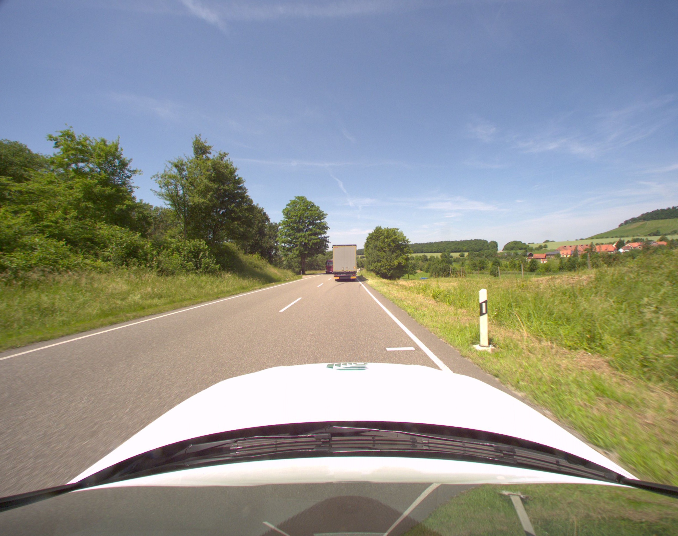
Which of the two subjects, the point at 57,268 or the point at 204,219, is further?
the point at 204,219

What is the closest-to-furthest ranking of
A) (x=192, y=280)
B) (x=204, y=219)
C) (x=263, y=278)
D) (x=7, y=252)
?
(x=7, y=252)
(x=192, y=280)
(x=204, y=219)
(x=263, y=278)

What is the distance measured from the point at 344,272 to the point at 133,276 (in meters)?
16.9

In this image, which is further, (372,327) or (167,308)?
(167,308)

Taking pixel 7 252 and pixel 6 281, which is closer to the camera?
pixel 6 281

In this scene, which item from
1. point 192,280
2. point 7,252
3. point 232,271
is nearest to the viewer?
point 7,252

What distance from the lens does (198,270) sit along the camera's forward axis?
21109mm

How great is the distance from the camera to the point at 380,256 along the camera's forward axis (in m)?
52.9

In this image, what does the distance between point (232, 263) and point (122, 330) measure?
2229cm

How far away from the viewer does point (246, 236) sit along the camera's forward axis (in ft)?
90.3

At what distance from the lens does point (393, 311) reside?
8.70 metres

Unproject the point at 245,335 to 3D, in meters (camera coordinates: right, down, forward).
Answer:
(-2.27, 1.57, 5.88)

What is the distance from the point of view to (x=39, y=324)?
7074mm

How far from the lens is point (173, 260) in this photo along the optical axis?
20265mm

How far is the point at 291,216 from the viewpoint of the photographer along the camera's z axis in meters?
60.1

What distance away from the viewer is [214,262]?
22664mm

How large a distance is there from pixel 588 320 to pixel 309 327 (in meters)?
6.01

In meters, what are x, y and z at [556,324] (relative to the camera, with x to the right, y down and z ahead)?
(4.55, 1.22, 5.42)

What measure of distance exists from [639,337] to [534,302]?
86.0 inches

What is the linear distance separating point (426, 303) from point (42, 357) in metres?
10.4

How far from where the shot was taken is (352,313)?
8381 mm

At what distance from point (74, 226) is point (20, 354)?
52.7 ft

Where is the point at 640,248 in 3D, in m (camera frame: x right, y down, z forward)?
(8.51, -0.50, 7.27)
